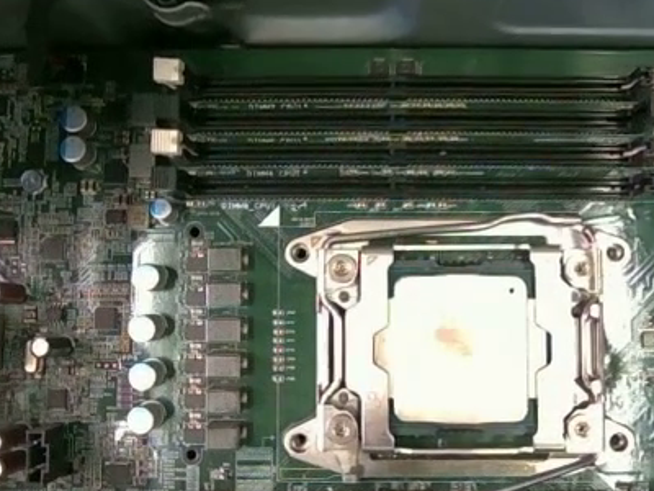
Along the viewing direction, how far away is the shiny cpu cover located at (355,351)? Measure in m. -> 0.186
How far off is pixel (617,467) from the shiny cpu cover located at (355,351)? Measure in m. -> 0.085
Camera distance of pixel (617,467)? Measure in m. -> 0.184
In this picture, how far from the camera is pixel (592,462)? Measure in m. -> 0.184
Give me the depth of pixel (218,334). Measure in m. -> 0.188
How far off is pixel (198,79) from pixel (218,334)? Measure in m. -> 0.077
